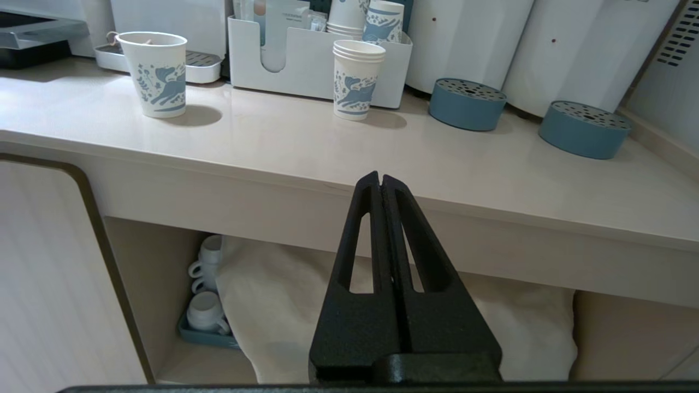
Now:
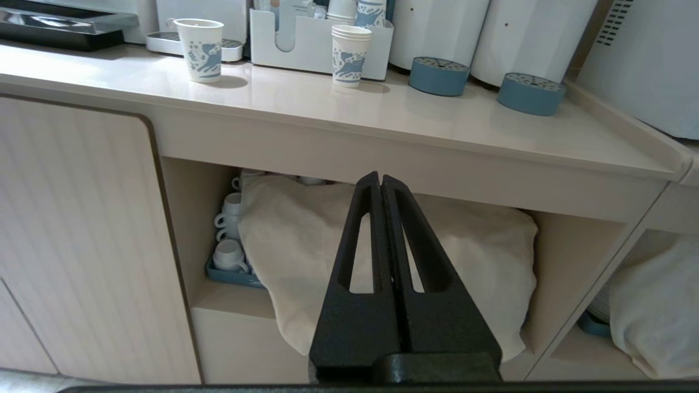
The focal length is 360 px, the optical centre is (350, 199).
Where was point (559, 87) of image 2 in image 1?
[620, 121]
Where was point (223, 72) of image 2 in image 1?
[190, 101]
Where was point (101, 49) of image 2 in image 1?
[36, 66]
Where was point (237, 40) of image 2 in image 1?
[214, 54]
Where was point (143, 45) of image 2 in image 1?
[94, 59]
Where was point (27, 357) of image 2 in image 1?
out of view
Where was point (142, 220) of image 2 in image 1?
[84, 289]
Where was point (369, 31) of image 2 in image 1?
[382, 50]
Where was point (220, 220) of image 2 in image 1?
[196, 269]
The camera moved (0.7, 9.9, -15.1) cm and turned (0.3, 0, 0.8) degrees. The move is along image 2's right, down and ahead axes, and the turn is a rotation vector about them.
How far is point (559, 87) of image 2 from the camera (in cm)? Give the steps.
In image 1: (620, 121)
Lens distortion: small
Without the rotation = (620, 121) rotated by (-0.3, 0, -0.8) degrees = (619, 119)
Shift in x = 619 - 559 = 60 px
Pixels from centre = 619 - 350 = 269 px
Depth = (focal length × move right - pixels from centre × move ahead) / shift = (360 × 0.7 - 269 × (-15.1)) / 60 = (252 - (-4061.9)) / 60 = 4313.9 / 60 = 71.9 cm
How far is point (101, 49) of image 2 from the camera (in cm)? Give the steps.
In image 1: (36, 66)
Lens distortion: small
Without the rotation = (36, 66) rotated by (-0.3, 0, -0.8) degrees = (35, 73)
Shift in x = 35 - 101 = -66 px
Pixels from centre = 35 - 350 = -315 px
Depth = (focal length × move right - pixels from centre × move ahead) / shift = (360 × 0.7 - (-315) × (-15.1)) / (-66) = (252 - 4756.5) / (-66) = -4504.5 / (-66) = 68.2 cm
